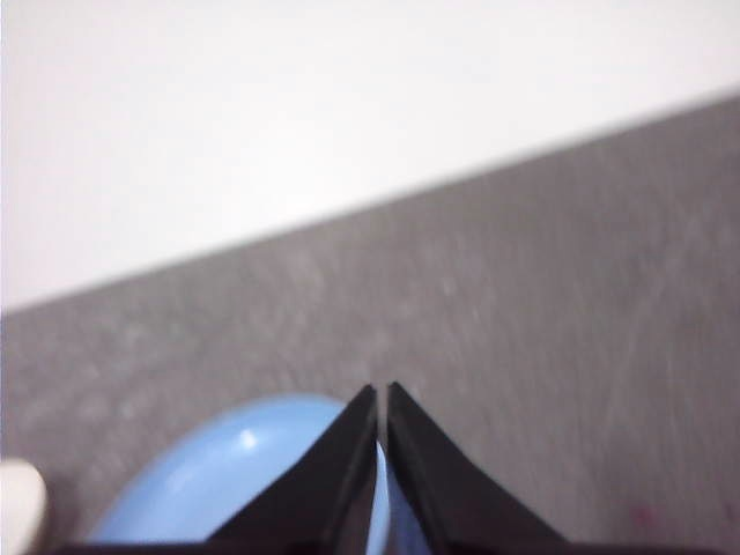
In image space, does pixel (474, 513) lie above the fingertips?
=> nope
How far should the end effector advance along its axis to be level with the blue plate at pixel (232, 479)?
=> 18 centimetres
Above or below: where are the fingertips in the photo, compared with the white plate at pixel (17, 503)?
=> above
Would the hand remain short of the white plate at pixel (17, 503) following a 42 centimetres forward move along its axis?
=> nope
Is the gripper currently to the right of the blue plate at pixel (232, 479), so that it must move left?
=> yep
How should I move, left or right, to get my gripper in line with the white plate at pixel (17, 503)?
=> left
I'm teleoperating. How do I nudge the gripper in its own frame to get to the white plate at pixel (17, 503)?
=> 28 centimetres left, 24 centimetres down and 21 centimetres forward
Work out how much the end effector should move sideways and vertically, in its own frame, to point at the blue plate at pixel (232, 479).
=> 10 centimetres left and 19 centimetres down
